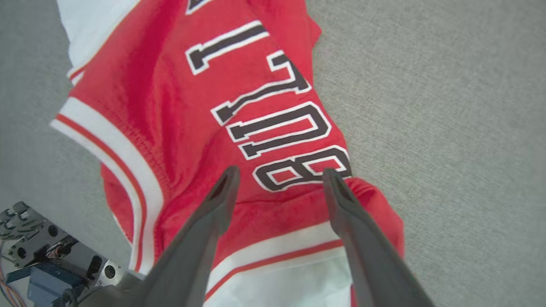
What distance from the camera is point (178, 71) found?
0.382 ft

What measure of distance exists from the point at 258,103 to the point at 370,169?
0.313ft

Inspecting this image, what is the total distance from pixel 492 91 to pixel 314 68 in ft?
0.447

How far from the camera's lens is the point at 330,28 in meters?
0.150

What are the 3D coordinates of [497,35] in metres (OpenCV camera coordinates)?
(0.172, -0.090, 0.149)

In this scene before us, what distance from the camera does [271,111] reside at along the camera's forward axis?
12.6 cm

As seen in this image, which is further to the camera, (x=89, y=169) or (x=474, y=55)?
(x=89, y=169)

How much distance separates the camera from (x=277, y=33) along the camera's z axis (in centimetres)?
12.7

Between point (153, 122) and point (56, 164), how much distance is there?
0.131 meters

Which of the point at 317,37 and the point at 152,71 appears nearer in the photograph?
the point at 152,71

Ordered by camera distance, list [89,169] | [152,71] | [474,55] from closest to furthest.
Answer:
[152,71] < [474,55] < [89,169]

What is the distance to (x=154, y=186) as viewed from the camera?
133 millimetres

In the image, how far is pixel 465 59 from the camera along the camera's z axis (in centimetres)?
14.9

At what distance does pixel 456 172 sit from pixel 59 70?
32.7 centimetres

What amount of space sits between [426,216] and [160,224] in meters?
0.198

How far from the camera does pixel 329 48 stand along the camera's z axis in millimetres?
151

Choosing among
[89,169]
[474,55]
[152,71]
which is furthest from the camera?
[89,169]

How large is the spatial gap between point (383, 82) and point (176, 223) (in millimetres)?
181

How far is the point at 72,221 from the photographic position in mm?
180

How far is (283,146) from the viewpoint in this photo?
0.435 ft

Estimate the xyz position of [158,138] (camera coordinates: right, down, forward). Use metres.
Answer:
(-0.070, -0.009, 0.127)

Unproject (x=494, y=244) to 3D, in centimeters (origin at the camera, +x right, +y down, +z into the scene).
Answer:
(17.5, 7.2, 15.5)
